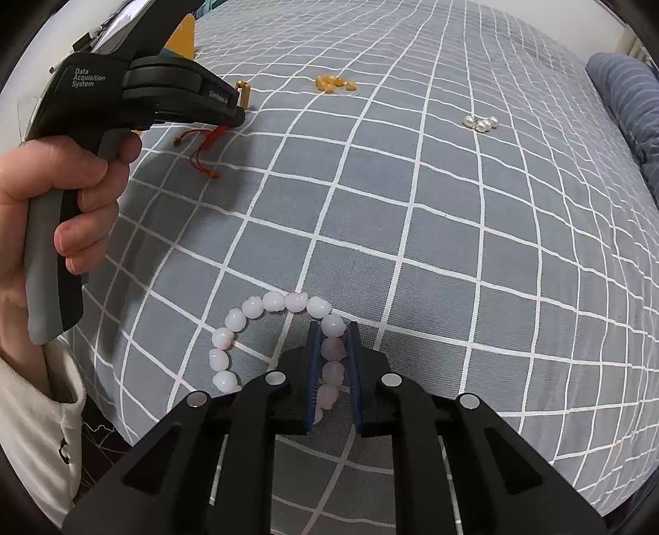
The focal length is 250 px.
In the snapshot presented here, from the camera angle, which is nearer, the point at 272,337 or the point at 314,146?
the point at 272,337

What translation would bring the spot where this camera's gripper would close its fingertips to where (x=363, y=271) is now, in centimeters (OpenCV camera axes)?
(1.3, -3.5, 0.5)

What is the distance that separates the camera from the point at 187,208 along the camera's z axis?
158 millimetres

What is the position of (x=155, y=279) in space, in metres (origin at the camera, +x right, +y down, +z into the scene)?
(-0.121, 0.007, 0.138)

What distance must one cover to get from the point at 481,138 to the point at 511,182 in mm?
52

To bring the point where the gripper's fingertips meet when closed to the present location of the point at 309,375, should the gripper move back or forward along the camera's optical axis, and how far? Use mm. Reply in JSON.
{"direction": "back", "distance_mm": 47}

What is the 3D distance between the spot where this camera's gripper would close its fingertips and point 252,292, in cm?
5.3

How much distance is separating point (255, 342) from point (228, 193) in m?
0.103

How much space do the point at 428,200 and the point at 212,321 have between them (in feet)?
0.482

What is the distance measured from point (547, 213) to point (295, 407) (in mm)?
211

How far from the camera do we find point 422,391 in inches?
2.76

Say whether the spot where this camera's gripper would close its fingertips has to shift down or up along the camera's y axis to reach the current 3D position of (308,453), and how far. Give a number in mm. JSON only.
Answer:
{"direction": "down", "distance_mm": 54}

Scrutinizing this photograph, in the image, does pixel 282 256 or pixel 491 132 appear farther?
pixel 491 132

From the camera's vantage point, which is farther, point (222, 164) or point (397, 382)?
point (222, 164)

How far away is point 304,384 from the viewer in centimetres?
7.7

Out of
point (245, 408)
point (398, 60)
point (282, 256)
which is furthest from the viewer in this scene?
point (398, 60)

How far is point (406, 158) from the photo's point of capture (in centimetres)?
15.9

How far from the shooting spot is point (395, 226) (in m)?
0.141

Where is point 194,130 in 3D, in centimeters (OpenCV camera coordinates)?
(-13.3, -12.9, 18.5)

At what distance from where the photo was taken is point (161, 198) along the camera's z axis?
162mm

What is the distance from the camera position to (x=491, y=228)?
140 mm

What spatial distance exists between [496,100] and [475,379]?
12.08 inches

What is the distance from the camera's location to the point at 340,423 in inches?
4.13

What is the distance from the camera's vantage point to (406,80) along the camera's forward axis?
213 millimetres

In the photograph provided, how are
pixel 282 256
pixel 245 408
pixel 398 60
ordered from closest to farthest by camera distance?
pixel 245 408, pixel 282 256, pixel 398 60

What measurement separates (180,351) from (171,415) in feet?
0.255

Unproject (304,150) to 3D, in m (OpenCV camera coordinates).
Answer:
(-0.022, -0.083, 0.165)
